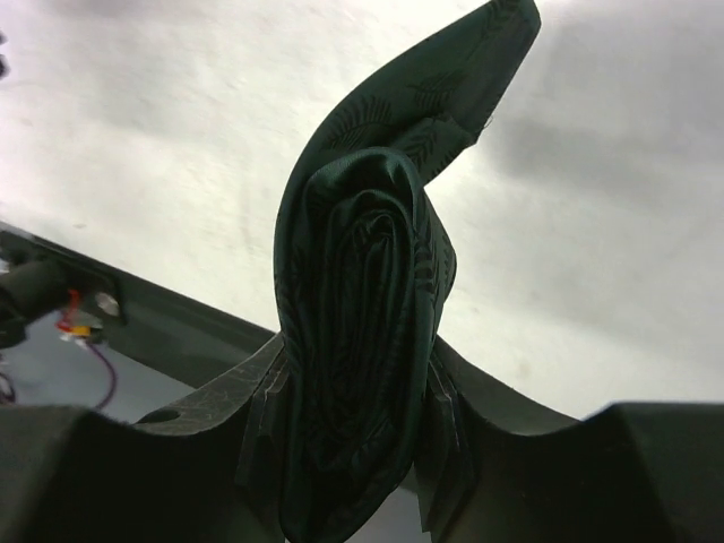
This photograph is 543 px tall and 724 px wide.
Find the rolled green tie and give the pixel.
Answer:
[362,341]

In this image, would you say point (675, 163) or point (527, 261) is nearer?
point (675, 163)

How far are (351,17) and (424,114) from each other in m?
0.167

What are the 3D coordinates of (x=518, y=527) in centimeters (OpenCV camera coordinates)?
(1.9, 3.1, 5.4)

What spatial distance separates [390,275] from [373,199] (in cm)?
1.9

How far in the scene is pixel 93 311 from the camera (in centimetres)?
51.4

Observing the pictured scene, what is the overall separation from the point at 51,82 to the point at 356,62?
287 mm

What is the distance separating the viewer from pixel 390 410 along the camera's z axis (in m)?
0.105

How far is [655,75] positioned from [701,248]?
92mm

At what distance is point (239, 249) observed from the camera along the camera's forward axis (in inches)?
14.70

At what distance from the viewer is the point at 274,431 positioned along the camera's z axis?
3.33 inches

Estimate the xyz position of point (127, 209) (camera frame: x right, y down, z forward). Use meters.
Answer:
(-0.216, -0.056, 0.410)

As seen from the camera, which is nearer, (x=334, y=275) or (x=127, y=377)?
(x=334, y=275)

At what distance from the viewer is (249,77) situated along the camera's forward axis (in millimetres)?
293

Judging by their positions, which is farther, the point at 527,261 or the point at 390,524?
the point at 390,524

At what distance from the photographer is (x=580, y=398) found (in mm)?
302

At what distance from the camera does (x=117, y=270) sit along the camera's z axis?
0.466m

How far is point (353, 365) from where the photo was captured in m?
0.109
